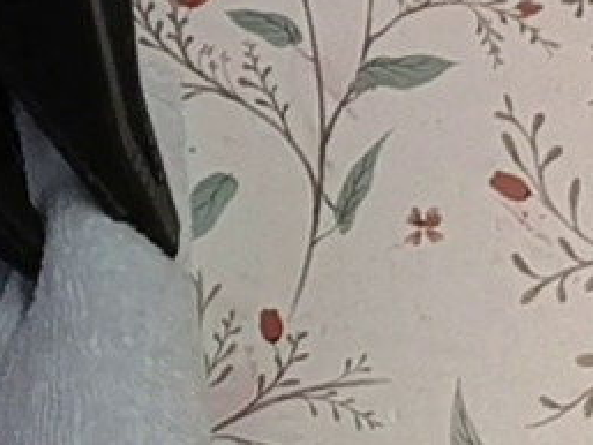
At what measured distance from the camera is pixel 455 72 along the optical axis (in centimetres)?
21.2

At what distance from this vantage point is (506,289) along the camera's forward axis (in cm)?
18.4

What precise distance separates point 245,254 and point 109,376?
0.063 metres

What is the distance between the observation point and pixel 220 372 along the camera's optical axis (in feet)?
0.584

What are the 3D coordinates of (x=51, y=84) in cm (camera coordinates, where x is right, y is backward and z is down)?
(-4.0, -12.6, -2.3)

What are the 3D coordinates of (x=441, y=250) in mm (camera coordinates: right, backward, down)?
(35, -189, 7)

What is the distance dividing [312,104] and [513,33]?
0.064 m

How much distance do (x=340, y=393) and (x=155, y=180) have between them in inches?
2.50

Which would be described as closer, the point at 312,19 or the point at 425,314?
the point at 425,314

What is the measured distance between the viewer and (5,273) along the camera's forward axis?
0.176 m

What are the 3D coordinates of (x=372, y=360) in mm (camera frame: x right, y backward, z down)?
(18, -178, 31)

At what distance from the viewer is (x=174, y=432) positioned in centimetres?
13.5

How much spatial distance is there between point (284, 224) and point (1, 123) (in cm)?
7.3

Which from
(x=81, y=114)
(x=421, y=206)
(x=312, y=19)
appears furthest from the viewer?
(x=312, y=19)

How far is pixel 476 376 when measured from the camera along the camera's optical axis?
0.576 feet

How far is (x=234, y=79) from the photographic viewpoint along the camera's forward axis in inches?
8.41

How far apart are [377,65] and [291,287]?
6.8 centimetres

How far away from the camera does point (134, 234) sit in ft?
0.500

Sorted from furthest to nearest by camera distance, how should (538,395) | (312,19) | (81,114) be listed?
(312,19) > (538,395) > (81,114)

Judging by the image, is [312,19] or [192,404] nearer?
[192,404]

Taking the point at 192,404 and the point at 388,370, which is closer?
the point at 192,404

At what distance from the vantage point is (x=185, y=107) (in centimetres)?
21.0

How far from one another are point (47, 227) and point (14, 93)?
37 mm
